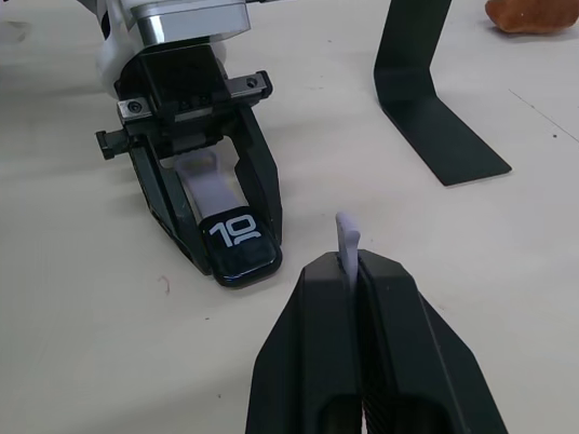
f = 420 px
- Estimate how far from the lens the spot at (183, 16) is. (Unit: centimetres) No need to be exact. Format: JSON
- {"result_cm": 16}
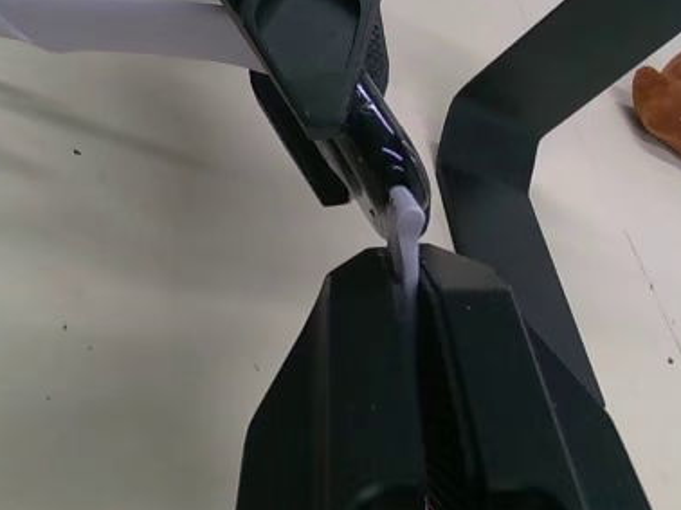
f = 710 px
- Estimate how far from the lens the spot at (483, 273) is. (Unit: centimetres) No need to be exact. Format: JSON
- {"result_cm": 8}
